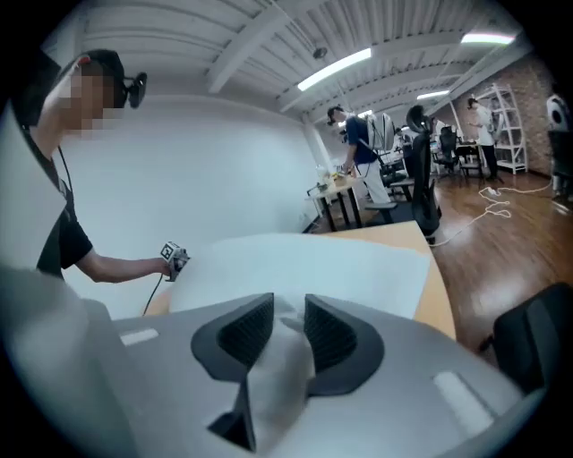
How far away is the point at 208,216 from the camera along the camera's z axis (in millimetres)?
1283

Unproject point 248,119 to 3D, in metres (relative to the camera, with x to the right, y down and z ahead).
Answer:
(-0.675, -1.874, 1.879)

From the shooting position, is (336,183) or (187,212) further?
(336,183)

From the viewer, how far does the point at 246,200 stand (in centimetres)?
169.9

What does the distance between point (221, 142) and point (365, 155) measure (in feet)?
5.839

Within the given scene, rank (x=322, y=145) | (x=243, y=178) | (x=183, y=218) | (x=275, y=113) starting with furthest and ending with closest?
(x=322, y=145)
(x=275, y=113)
(x=243, y=178)
(x=183, y=218)

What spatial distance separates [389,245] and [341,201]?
80.17 inches

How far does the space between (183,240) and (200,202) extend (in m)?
0.417

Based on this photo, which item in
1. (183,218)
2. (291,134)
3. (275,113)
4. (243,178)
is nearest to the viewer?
(183,218)

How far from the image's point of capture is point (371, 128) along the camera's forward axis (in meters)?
1.127

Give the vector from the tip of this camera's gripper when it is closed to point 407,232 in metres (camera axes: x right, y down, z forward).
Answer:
(0.347, -0.044, 0.203)

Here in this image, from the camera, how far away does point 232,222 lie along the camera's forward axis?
4.917 feet

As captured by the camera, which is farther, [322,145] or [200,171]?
[322,145]

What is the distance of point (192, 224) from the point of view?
1143mm

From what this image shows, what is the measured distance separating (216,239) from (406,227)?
149.3 cm

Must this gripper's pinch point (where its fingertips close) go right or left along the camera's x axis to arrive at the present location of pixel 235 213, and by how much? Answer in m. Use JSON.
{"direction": "left", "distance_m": 0.618}

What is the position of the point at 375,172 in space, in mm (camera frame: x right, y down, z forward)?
(1015, -661, 1338)

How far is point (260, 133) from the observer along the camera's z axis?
2074 mm

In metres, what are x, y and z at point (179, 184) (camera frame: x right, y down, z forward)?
(-1.059, -0.434, 1.074)

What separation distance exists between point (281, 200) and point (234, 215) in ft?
3.099

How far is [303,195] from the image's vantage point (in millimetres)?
2817

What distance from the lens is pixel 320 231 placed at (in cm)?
254.3

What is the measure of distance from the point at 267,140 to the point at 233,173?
1.116 meters

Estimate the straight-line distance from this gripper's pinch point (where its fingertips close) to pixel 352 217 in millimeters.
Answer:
2676

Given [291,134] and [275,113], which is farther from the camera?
[291,134]

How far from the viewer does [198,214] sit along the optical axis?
1.204 m
